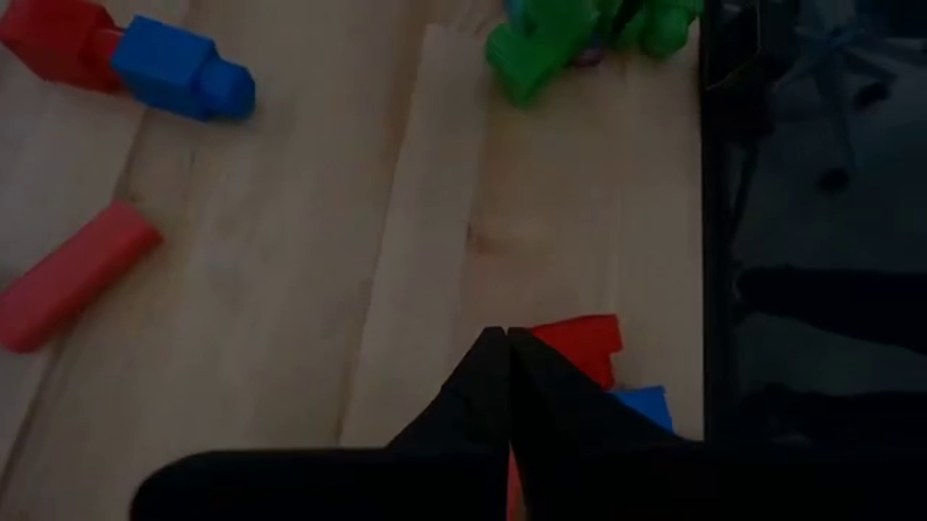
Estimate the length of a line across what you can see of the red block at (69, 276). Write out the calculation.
Physical size ≈ 2.7 cm
Edges: (51, 254), (90, 301)
Size in pixels = √((90 - 51)² + (301 - 254)²) = 61 px
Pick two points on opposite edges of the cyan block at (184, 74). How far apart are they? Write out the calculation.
Physical size ≈ 4.3 cm
Edges: (173, 111), (198, 34)
Size in pixels = √((198 - 173)² + (111 - 34)²) = 81 px
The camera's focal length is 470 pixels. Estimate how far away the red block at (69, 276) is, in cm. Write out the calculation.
Distance = focal length · physical size / size in pixels = 470 · 2.7 / 61 = 20.8 cm
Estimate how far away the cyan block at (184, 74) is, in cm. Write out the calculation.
Distance = focal length · physical size / size in pixels = 470 · 4.3 / 81 = 25.0 cm
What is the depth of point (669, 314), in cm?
28.3
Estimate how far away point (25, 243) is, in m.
0.227
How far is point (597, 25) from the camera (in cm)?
30.3
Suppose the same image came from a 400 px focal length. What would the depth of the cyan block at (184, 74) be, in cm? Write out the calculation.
Distance = focal length · physical size / size in pixels = 400 · 4.3 / 81 = 21.2 cm
